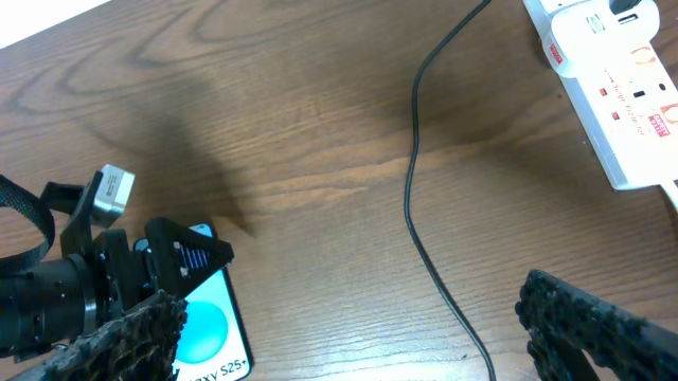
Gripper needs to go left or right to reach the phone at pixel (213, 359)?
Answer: In the photo, the phone at pixel (213, 359) is found to the left of the gripper.
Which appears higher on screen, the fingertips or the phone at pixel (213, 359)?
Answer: In the picture, the fingertips appear higher than the phone at pixel (213, 359).
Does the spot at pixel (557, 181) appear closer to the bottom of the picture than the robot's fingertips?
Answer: No.
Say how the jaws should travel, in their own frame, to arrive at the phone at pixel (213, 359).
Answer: In the end effector's own frame, reaching the phone at pixel (213, 359) takes a move of 12.0 cm left, 21.8 cm down and 16.1 cm forward.
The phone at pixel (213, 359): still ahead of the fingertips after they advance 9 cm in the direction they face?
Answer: Yes.
